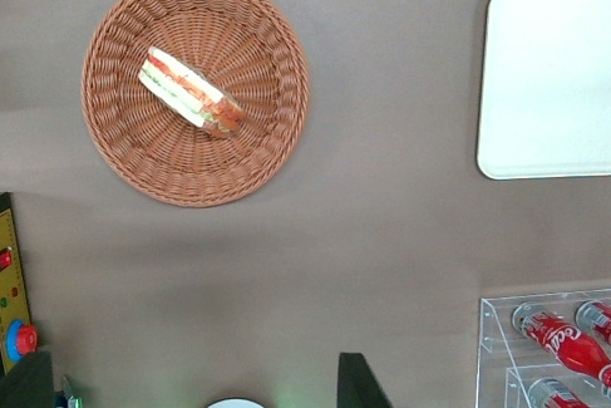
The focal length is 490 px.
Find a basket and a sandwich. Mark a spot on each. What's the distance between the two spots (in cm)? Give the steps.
Basket: pixel (132, 156), depth ≈ 66.9 cm
Sandwich: pixel (192, 93), depth ≈ 56.9 cm
Offset across the image ≈ 11.1 cm
Depth offset = 66.9 - 56.9 = 10.0 cm
Straight-line distance = √(offset across the image² + depth offset²) = √(11.1² + 10.0²) = 14.9 cm
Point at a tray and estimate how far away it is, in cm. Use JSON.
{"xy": [565, 79], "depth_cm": 67.5}
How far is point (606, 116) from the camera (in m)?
0.686
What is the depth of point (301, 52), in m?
0.613
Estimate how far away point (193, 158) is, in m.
0.685
